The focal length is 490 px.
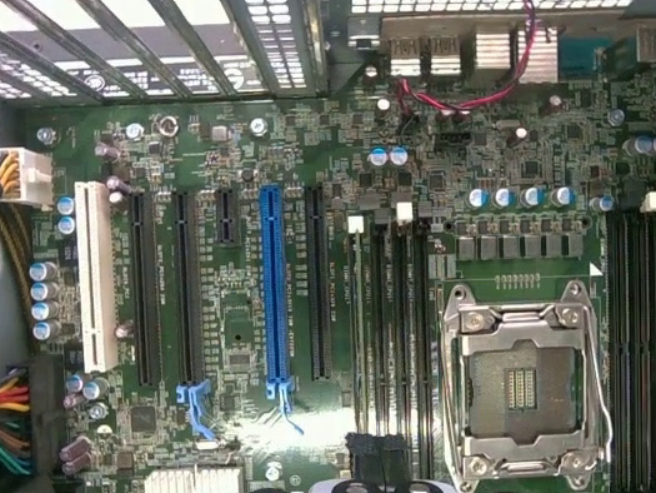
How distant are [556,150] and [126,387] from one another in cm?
23.9

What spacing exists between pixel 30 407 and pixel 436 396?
184 millimetres

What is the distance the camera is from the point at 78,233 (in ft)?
0.742

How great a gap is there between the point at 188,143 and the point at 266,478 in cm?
16.7

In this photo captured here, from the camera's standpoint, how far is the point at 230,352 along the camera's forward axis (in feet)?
0.784

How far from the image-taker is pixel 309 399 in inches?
9.34

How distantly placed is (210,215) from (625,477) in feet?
0.789

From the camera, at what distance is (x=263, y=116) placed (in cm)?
24.0

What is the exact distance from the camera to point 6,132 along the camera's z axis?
0.239 meters

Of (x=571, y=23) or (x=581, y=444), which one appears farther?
(x=581, y=444)

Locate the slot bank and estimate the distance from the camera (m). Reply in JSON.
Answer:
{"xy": [385, 323], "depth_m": 0.234}

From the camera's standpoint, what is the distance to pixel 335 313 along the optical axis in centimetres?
23.7

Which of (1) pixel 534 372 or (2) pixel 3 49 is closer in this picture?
(2) pixel 3 49

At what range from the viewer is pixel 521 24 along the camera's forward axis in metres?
0.205

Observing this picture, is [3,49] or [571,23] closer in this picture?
[3,49]

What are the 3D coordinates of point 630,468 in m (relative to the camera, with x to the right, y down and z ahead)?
(0.150, 0.110, 0.230)

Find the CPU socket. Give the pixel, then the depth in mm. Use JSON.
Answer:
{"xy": [521, 394], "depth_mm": 231}

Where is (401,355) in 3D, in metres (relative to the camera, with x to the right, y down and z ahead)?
(0.036, 0.053, 0.234)

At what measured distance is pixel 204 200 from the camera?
0.240 metres
